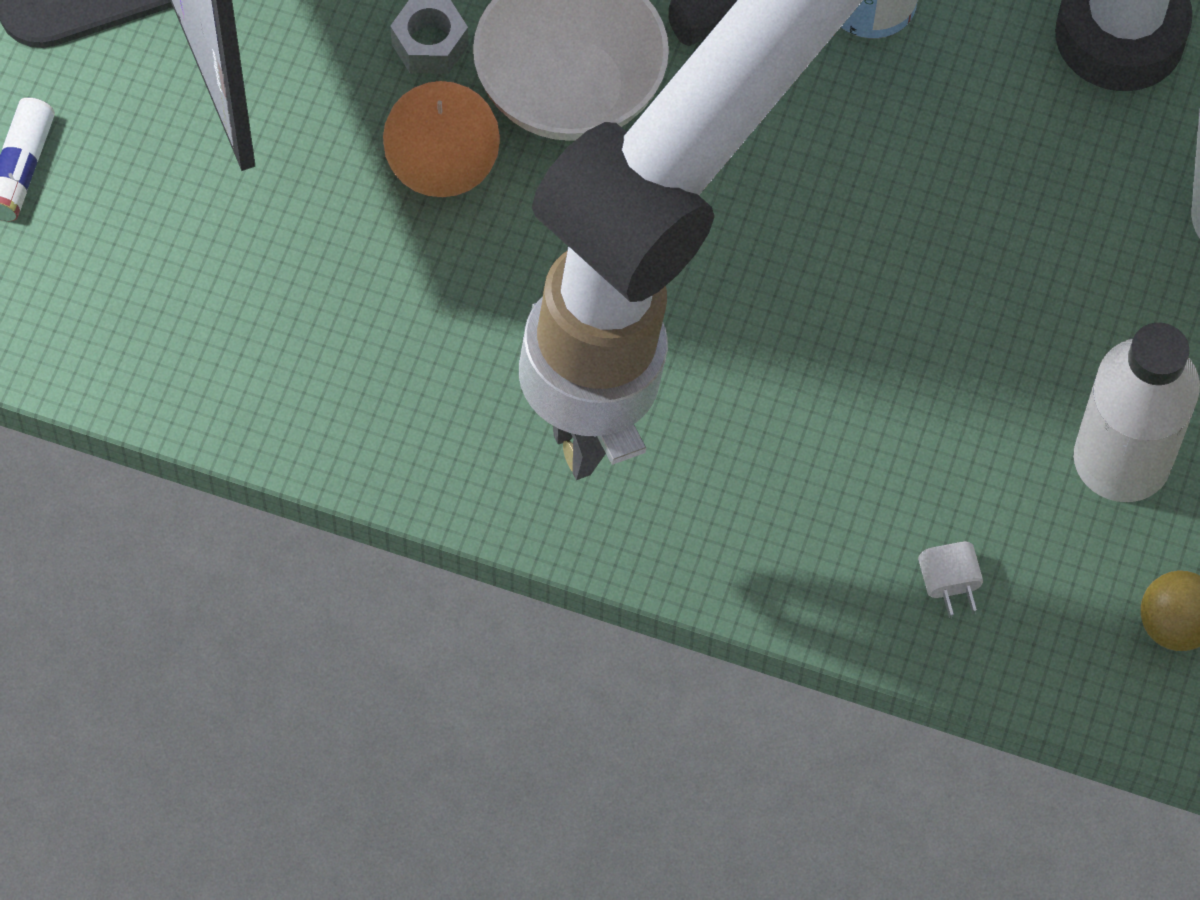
Estimate the true distance between the charger seen at (x=951, y=572) and the battery seen at (x=22, y=153). Give it in m. Roughly is fine. Just the number.
0.6

Estimate the true distance between the bottle seen at (x=1137, y=414) and the ball seen at (x=1173, y=610). Give it in m. Roughly is fine. Just the number.
0.1

Estimate the true distance between the point at (x=63, y=21) and the point at (x=619, y=114). Give it in m. Roughly is fine. Just the number.
0.3

Estimate the true distance between the point at (x=253, y=622) and the point at (x=1168, y=626). Give it in m. Roughly is fine. Just the number.
1.1

Estimate the true distance between the point at (x=237, y=688) and the point at (x=995, y=826). Give it in m. Roughly is fine. Just the number.
0.6

